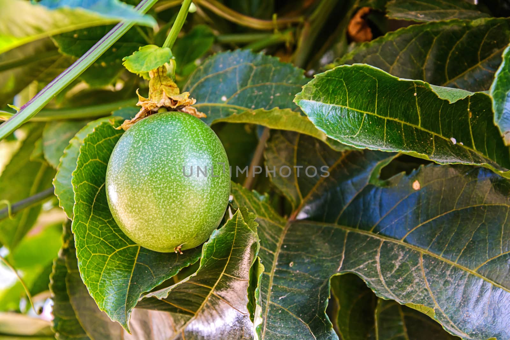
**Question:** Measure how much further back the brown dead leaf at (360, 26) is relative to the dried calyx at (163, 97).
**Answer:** about 2.6 inches

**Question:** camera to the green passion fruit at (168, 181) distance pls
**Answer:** about 9.3 inches

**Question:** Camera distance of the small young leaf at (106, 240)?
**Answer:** about 10.1 inches

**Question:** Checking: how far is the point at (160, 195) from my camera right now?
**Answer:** about 9.2 inches

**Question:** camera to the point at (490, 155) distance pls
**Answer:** about 9.8 inches

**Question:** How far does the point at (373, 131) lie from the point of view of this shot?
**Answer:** about 9.6 inches

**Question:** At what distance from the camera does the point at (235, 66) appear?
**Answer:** about 12.2 inches

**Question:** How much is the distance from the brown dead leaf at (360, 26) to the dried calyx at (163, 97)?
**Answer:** about 5.3 inches

